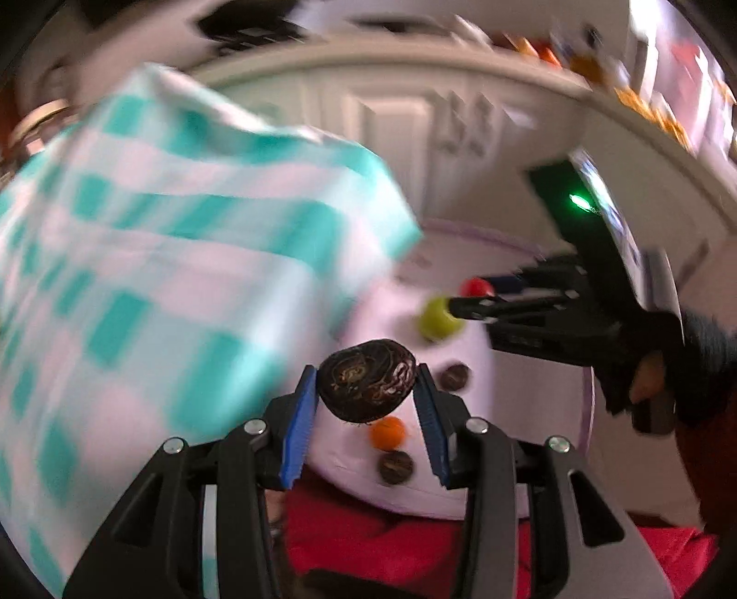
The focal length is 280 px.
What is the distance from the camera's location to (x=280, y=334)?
0.503 feet

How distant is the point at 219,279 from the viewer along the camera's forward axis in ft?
0.506

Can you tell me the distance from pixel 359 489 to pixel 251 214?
239 mm

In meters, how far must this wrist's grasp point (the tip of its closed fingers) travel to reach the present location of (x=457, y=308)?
0.108

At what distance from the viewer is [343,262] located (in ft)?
0.764

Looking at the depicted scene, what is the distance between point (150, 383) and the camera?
11.3 centimetres

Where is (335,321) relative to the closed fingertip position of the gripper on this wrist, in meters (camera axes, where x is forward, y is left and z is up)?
(0.120, 0.028, 0.019)

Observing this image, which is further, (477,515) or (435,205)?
(435,205)

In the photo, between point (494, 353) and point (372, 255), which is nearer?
point (372, 255)

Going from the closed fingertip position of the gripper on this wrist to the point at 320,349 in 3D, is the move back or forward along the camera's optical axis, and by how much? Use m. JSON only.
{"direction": "forward", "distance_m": 0.095}

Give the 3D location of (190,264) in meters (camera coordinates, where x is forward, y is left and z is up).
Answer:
(0.164, 0.119, 0.026)

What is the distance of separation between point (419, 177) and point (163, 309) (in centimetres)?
54.1

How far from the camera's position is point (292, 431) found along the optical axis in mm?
77

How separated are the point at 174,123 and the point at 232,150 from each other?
3.88 inches

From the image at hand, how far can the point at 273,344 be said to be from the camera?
148 mm

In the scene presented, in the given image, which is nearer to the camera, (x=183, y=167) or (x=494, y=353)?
(x=183, y=167)

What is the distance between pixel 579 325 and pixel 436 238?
27.9 centimetres

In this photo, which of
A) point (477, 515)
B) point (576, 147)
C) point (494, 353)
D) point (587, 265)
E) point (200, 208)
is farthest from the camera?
point (576, 147)

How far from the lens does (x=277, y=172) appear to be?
0.234m

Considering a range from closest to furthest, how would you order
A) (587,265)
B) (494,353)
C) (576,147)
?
(587,265)
(494,353)
(576,147)

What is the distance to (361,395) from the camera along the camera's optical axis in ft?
0.348

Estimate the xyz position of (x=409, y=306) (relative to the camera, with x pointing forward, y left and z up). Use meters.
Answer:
(0.420, -0.063, -0.005)

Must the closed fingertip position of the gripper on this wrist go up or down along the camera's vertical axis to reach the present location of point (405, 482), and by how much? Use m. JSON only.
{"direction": "down", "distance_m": 0.160}

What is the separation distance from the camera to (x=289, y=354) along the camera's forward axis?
162mm

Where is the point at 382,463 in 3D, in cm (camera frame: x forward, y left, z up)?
(27.9, -1.7, -17.8)

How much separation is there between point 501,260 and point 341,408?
1.122ft

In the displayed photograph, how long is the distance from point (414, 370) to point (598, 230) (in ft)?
0.359
